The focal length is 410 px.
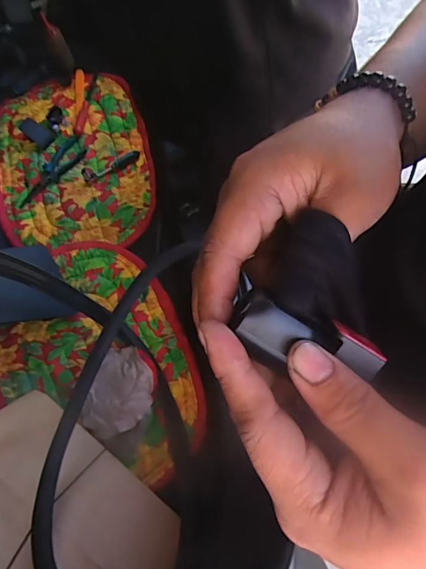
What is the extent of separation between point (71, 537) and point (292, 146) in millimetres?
614

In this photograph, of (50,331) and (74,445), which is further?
(50,331)

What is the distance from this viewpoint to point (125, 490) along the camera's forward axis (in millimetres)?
665

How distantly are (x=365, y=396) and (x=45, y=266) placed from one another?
0.76m

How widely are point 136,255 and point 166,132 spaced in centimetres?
24.8

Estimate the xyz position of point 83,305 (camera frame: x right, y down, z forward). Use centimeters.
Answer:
(-22.5, 3.7, 71.6)

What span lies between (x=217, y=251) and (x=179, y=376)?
596 mm

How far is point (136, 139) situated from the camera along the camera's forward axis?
91.1 centimetres

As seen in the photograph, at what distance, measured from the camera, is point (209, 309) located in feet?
0.60

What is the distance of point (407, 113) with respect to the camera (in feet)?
0.71

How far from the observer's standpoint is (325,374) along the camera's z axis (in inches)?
6.38

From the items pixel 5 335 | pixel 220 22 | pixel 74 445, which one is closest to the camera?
pixel 220 22

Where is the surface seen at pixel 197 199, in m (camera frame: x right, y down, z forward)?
(-0.029, -0.163, 0.794)

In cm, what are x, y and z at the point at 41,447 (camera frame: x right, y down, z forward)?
(-27.3, 25.8, 65.4)

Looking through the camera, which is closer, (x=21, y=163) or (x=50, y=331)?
(x=50, y=331)

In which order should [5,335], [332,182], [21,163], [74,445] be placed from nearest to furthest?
[332,182], [74,445], [5,335], [21,163]

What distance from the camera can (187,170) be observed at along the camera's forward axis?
0.78 metres

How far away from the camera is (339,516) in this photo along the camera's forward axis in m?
0.15

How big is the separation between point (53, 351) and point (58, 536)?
1.044 feet

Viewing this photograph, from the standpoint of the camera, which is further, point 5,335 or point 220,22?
point 5,335

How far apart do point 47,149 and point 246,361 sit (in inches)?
36.26

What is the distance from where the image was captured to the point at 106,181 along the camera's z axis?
0.90 metres

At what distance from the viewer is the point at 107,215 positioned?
875 millimetres
